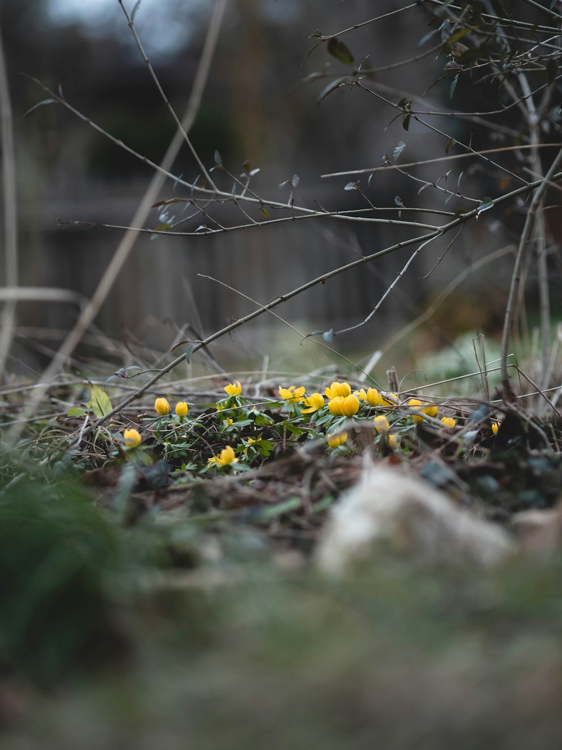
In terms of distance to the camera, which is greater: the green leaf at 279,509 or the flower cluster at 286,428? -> The flower cluster
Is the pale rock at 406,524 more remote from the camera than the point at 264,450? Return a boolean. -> False
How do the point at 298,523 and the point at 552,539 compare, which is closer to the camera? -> The point at 552,539
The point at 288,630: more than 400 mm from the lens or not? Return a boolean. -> True
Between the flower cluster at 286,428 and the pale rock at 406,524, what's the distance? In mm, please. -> About 361 mm
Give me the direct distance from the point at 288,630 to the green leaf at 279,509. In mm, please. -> About 192 mm
